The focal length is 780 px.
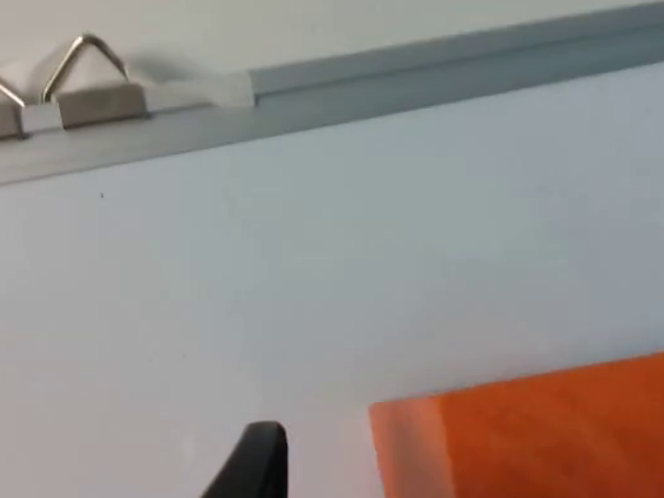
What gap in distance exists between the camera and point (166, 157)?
0.185 meters

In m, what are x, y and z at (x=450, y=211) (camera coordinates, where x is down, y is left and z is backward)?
(-0.009, -0.029, -0.192)

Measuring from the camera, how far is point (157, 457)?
0.548 feet

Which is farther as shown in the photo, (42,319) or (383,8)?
(383,8)

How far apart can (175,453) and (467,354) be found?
7.0 cm

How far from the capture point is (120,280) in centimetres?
17.6

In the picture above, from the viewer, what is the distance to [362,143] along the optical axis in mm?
194

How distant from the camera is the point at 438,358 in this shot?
0.596ft

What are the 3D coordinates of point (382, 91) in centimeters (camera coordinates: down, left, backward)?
(-4.0, -1.3, -19.9)

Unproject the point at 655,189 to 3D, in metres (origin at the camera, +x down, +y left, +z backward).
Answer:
(-0.015, -0.083, -0.203)

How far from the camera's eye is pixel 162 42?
7.80 inches

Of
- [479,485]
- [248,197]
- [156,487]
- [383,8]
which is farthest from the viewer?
[383,8]

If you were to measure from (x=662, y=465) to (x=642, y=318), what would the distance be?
0.072 metres

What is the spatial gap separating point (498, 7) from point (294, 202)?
82 mm

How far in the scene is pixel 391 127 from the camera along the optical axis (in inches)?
7.72

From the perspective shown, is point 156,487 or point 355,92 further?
point 355,92

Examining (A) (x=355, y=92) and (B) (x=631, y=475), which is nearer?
(B) (x=631, y=475)

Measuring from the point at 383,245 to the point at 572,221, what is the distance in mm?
49

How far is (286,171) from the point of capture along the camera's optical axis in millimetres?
189

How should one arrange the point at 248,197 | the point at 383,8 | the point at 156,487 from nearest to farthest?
1. the point at 156,487
2. the point at 248,197
3. the point at 383,8

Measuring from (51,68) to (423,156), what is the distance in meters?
0.093

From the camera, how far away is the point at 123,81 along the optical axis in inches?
7.48
